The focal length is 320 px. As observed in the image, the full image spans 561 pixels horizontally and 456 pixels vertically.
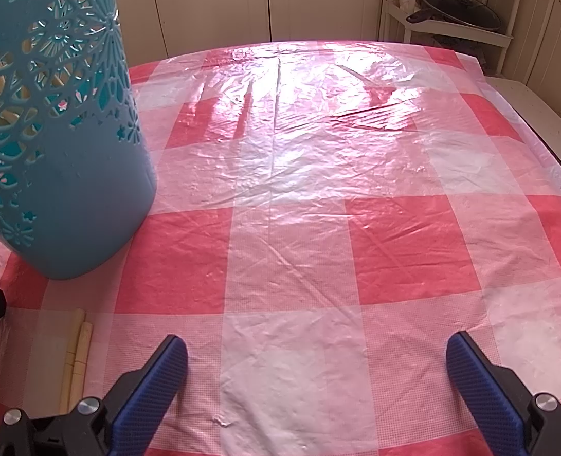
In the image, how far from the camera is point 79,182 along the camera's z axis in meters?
0.111

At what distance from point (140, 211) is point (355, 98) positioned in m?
0.160

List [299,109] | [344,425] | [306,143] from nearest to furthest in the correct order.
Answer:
[344,425] < [306,143] < [299,109]

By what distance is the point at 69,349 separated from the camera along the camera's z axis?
11.6cm

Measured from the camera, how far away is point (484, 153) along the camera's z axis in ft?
0.545

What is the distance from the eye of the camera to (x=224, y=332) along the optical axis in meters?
0.118

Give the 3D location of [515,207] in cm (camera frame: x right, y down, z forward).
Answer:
(12.7, -1.4, 13.8)

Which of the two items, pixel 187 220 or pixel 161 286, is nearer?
pixel 161 286

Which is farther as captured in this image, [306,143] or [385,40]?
[385,40]

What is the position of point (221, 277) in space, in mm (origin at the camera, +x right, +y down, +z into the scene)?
(-25, 21, 133)

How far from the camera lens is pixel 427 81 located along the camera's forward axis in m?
0.221

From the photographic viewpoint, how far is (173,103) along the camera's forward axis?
0.761 feet

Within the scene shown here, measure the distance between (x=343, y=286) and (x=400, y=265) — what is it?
2.7 centimetres

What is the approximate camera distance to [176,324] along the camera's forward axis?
12.2cm

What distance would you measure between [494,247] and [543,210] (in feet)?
0.174

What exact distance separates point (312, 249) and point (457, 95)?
186 millimetres

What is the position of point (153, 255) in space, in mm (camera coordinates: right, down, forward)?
(-62, 12, 144)

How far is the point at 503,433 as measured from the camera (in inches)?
2.07

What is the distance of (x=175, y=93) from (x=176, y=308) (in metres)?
0.192

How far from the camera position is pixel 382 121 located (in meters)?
0.190

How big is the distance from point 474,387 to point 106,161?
0.530ft

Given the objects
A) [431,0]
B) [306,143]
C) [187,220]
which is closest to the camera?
[187,220]

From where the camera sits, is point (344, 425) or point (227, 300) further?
point (227, 300)
